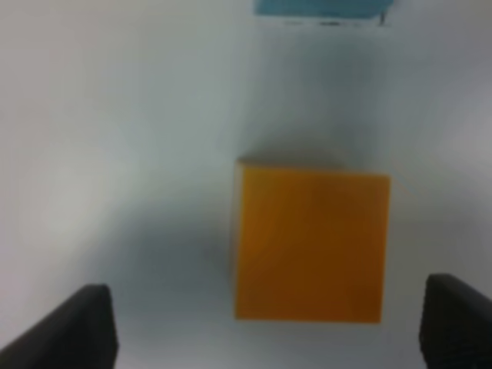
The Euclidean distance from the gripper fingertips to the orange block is 2.3 cm.
